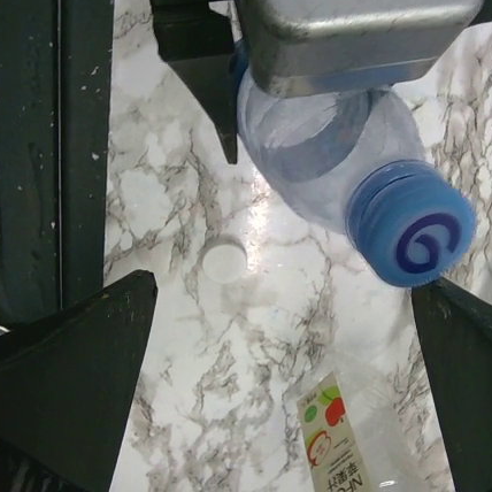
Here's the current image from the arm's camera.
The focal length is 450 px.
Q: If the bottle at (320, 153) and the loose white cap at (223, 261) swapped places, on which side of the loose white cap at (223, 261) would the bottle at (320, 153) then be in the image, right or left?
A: left
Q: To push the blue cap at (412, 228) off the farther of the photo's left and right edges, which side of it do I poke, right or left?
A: right
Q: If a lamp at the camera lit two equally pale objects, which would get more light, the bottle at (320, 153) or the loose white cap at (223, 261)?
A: the bottle
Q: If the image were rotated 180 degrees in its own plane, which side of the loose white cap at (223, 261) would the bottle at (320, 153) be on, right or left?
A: left
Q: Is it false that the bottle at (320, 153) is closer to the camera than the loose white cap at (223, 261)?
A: no
